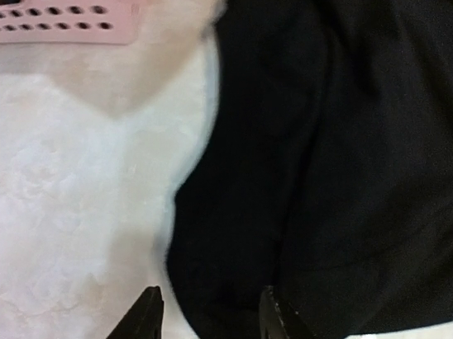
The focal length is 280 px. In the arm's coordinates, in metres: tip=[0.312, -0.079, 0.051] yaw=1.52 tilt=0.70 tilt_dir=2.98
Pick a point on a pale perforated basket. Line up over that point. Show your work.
Pale perforated basket: pixel (2, 2)
Where the gripper would land: (202, 279)
Error right in the picture ≈ -0.124 m
Error up in the picture ≈ 0.143 m
Picture right, in the arm's axes = (cos(yaw), sin(yaw)) = (cos(1.52), sin(1.52)) = (0.051, 0.999)
Picture up, in the arm's axes = (-sin(yaw), cos(yaw)) = (-0.999, 0.051)
Move = error right * picture right + error up * picture up = -0.124 * (0.051, 0.999) + 0.143 * (-0.999, 0.051) = (-0.149, -0.117) m
New position = tip + move = (0.312, -0.079) + (-0.149, -0.117) = (0.163, -0.196) m
Distance to move = sqrt((-0.149)^2 + (-0.117)^2) = 0.189 m
Lined up before moving (within 0.02 m)? 0.189 >= 0.02, so no
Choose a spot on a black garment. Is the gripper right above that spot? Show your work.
Black garment: pixel (329, 192)
Where the gripper would land: (202, 279)
Error right in the picture ≈ 0.071 m
Error up in the picture ≈ 0.046 m
Picture right, in the arm's axes = (cos(yaw), sin(yaw)) = (cos(1.52), sin(1.52)) = (0.051, 0.999)
Picture up, in the arm's axes = (-sin(yaw), cos(yaw)) = (-0.999, 0.051)
Move = error right * picture right + error up * picture up = 0.071 * (0.051, 0.999) + 0.046 * (-0.999, 0.051) = (-0.042, 0.073) m
New position = tip + move = (0.312, -0.079) + (-0.042, 0.073) = (0.270, -0.006) m
Distance to move = sqrt((-0.042)^2 + 0.073^2) = 0.084 m
Lined up (within 0.02 m)? 0.084 >= 0.02, so no
